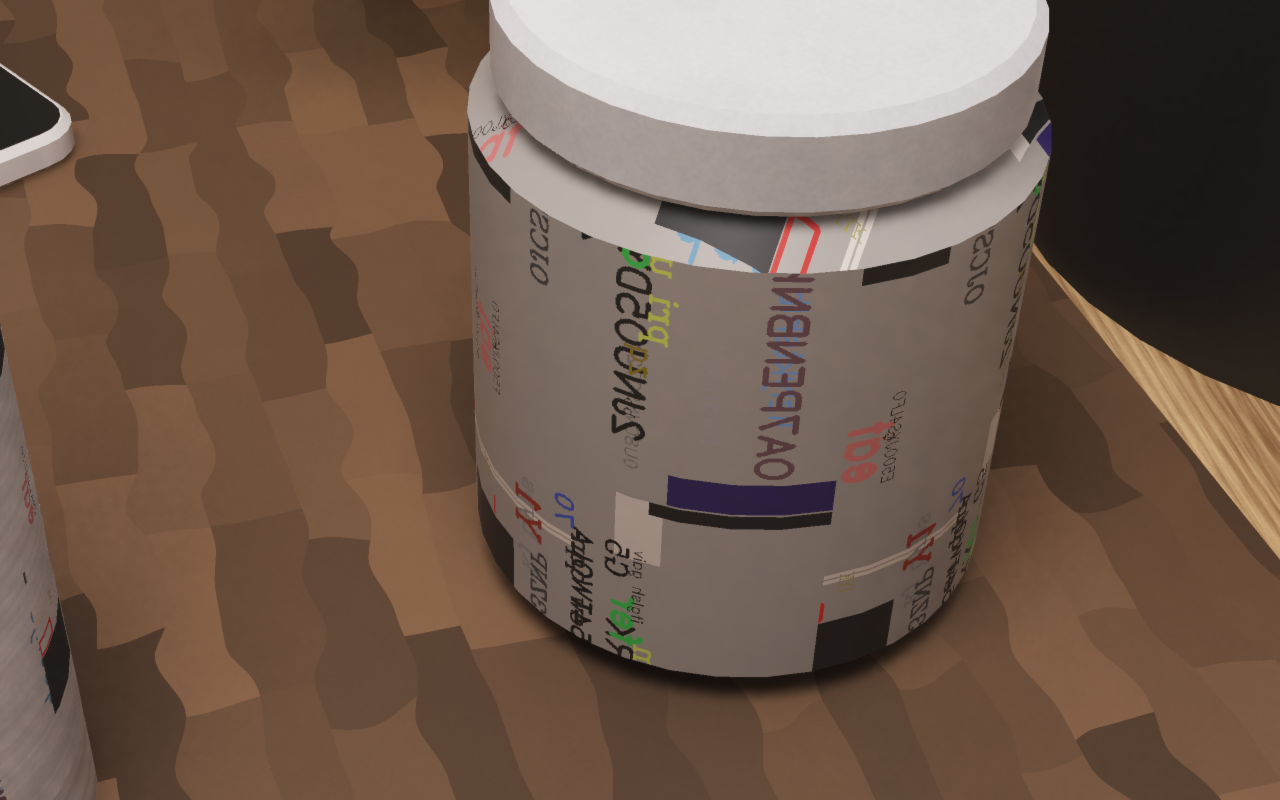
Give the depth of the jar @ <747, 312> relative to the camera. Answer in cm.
25.1 cm.
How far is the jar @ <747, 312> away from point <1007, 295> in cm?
4.3 cm.
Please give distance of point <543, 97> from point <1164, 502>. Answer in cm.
14.5 cm.
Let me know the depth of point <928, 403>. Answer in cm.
27.0 cm.
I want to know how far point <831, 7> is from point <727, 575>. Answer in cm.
8.1 cm.
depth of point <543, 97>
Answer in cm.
25.1 cm.
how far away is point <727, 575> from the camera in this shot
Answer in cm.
28.1 cm.
